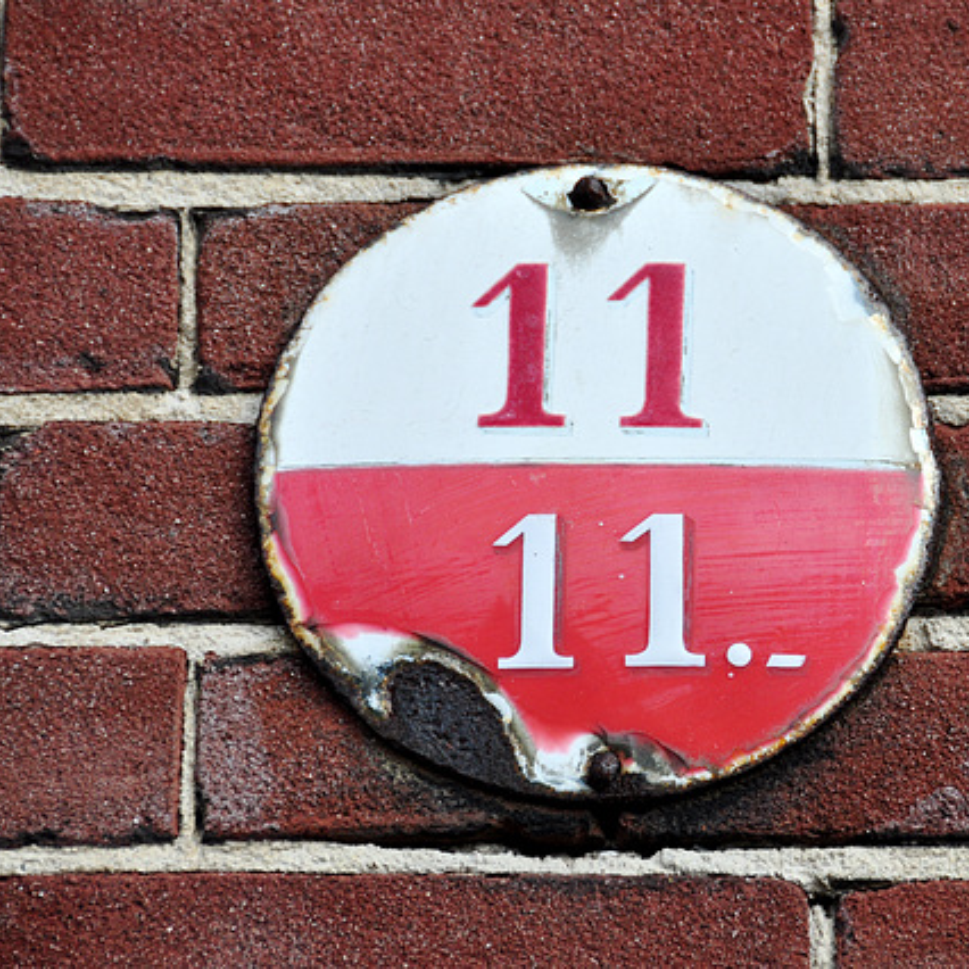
width check, the enamel plate vs 0.14 m: is it wider
Answer yes or no. -> yes
